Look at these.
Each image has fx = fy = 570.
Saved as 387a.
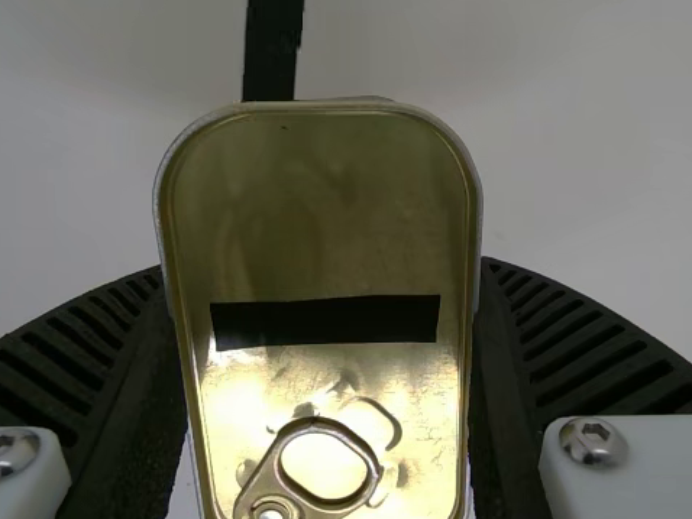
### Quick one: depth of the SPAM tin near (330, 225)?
about 9.6 centimetres

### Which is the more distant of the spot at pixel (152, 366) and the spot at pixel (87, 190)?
the spot at pixel (87, 190)

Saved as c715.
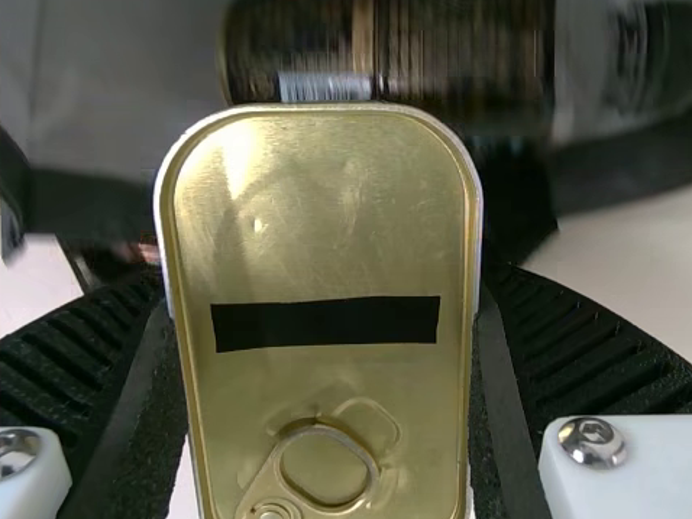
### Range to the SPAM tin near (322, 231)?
about 9.9 centimetres

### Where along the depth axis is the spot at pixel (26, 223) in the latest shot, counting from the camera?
about 15.9 centimetres

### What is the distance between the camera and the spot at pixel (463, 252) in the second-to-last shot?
about 9.7 centimetres

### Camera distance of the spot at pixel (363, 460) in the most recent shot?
about 10.7 centimetres

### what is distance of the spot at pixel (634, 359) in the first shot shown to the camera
about 8.1 centimetres

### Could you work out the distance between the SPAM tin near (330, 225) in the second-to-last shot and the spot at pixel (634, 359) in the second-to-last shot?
about 5.1 centimetres

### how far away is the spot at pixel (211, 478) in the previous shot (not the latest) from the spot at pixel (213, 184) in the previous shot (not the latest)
about 5.5 centimetres

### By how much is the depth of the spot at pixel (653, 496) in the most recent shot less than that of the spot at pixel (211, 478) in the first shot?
5.2 centimetres

